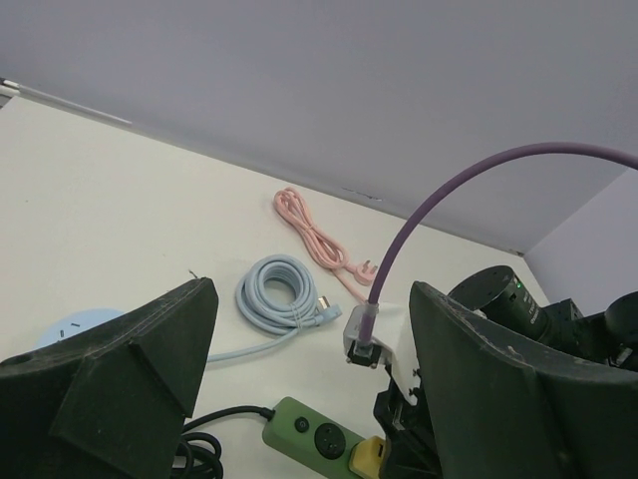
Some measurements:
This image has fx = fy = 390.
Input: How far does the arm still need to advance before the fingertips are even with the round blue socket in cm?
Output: about 9.7 cm
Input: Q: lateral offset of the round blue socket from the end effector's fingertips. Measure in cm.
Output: left by 23.9 cm
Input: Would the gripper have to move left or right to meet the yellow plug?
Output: right
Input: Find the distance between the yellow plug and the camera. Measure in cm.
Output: about 38.0 cm
